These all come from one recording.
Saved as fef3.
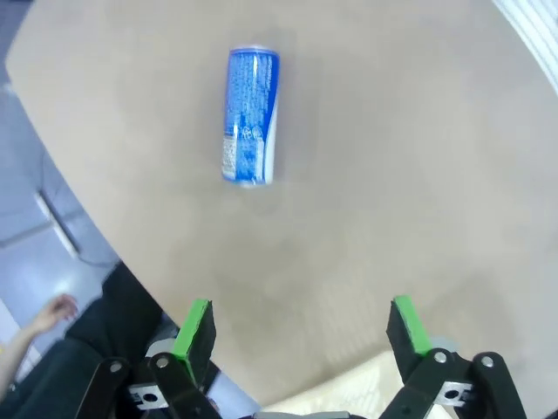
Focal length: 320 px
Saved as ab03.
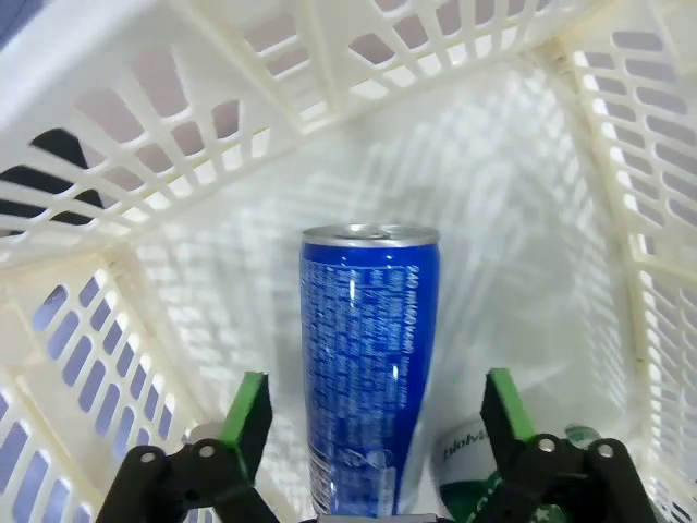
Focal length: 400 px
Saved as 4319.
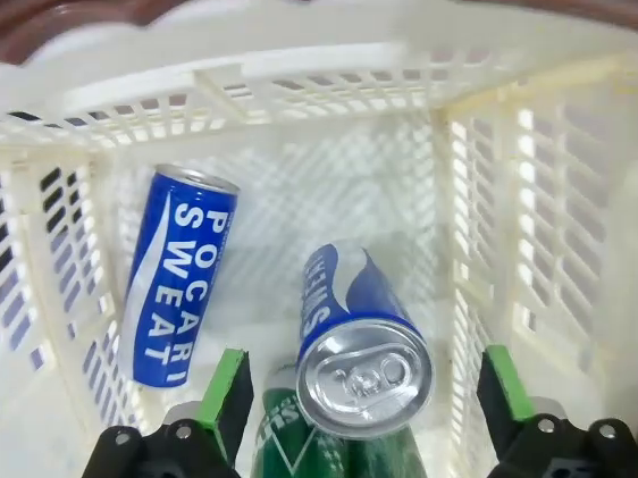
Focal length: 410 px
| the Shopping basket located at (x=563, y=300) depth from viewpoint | 13.6 centimetres. |
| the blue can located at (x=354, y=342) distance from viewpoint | 14.1 centimetres. |
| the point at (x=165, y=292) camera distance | 21.5 centimetres. |
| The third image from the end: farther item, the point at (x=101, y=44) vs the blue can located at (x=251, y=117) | The point at (x=101, y=44). |
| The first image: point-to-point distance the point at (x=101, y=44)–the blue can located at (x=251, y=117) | 27.6 centimetres. |
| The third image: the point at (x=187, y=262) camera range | 21.6 centimetres. |
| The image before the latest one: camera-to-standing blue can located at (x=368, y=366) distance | 12.6 centimetres. |
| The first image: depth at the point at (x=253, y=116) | 29.0 centimetres. |
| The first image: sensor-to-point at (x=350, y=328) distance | 37.3 centimetres. |
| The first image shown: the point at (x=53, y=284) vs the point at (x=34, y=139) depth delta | 29.1 centimetres. |
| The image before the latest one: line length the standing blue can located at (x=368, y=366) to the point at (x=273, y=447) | 10.3 centimetres. |
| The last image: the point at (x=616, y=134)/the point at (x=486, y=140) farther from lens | The point at (x=486, y=140). |
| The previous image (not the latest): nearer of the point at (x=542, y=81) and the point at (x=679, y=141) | The point at (x=679, y=141). |
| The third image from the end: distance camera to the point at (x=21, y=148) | 156.9 centimetres. |
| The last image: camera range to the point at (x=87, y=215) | 23.5 centimetres. |
